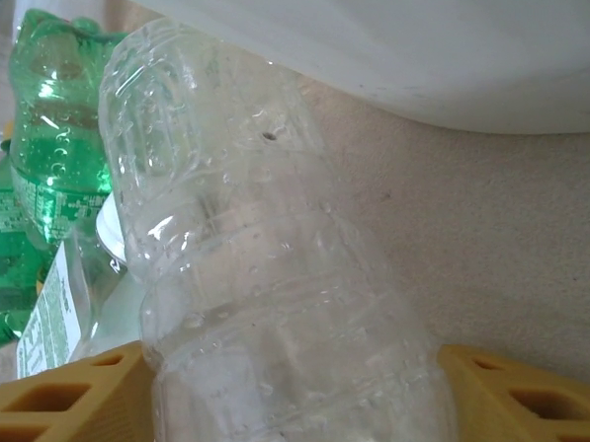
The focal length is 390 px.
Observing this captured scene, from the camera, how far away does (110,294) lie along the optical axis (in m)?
0.152

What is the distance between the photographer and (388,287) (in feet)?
0.352

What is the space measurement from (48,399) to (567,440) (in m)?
0.088

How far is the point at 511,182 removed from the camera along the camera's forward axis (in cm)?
9.1

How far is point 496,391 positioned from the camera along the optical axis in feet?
0.226

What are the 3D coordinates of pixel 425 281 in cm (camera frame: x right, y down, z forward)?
(3.5, 1.6, 10.3)

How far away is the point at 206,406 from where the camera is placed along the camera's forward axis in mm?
75

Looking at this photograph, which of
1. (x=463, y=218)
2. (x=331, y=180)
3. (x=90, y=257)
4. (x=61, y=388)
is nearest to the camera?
(x=61, y=388)

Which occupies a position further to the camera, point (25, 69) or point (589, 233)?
point (25, 69)

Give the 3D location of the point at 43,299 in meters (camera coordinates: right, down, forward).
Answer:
(-0.129, 0.040, 0.200)

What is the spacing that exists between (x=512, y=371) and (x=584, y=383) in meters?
0.017

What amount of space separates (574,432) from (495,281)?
3.9cm

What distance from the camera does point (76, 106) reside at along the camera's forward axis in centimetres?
16.9

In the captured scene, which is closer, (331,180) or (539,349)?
(539,349)

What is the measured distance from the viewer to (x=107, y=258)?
150 mm

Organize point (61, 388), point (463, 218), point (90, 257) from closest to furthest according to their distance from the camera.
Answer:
point (61, 388)
point (463, 218)
point (90, 257)

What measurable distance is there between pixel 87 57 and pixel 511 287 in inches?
7.17

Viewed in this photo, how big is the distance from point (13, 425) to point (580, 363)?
104 mm

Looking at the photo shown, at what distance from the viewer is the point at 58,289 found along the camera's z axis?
0.180 metres

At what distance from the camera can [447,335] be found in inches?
3.85

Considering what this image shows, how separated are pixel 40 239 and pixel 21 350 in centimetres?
6.9

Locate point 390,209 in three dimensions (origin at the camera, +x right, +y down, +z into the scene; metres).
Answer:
(0.028, -0.003, 0.113)

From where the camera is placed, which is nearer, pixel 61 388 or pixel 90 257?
pixel 61 388
